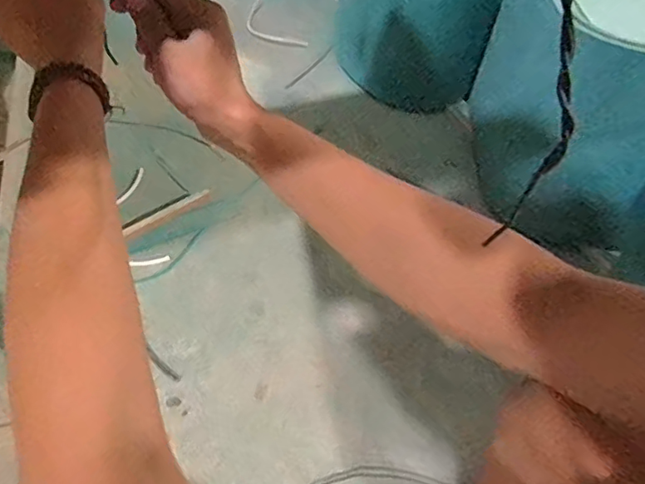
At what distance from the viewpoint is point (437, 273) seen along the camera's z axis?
1.246 feet

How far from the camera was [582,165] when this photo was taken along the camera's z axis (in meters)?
1.102

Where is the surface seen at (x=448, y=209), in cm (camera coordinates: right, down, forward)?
(8.2, -2.3, 38.8)

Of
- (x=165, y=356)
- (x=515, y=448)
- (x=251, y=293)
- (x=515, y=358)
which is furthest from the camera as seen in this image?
(x=251, y=293)

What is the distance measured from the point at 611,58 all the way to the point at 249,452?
0.836 m

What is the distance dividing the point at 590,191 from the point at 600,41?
306 millimetres

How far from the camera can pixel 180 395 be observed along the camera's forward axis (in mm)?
881

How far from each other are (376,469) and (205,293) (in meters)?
0.417

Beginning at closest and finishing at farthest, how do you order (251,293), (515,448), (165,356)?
(515,448) < (165,356) < (251,293)

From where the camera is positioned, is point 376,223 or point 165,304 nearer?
point 376,223

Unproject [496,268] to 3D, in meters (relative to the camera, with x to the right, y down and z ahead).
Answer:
(0.105, 0.015, 0.366)

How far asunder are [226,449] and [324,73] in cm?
117.7

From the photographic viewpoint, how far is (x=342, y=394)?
0.936 metres

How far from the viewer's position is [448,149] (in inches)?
62.56

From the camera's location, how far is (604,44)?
926 millimetres

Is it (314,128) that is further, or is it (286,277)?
(314,128)

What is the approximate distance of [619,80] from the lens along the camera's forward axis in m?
0.960

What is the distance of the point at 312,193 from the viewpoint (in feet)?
1.292

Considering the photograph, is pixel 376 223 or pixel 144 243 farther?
pixel 144 243

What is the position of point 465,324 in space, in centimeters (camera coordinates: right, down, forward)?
(8.9, 5.3, 38.1)

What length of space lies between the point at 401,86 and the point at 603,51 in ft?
2.077

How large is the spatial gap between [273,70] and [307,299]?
1.254 metres

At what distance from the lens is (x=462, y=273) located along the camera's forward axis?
0.373 m
